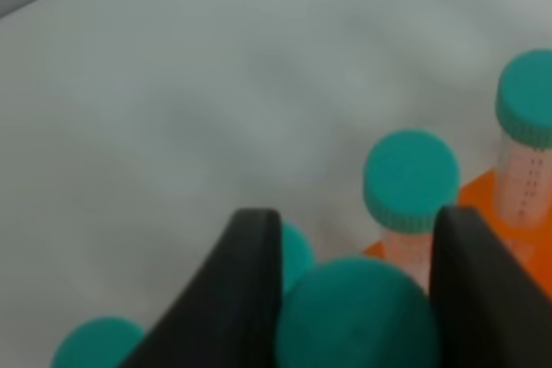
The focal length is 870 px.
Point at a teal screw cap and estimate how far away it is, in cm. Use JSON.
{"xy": [544, 104], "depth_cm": 18.7}
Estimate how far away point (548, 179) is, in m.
0.214
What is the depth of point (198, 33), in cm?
33.9
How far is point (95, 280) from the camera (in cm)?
28.3
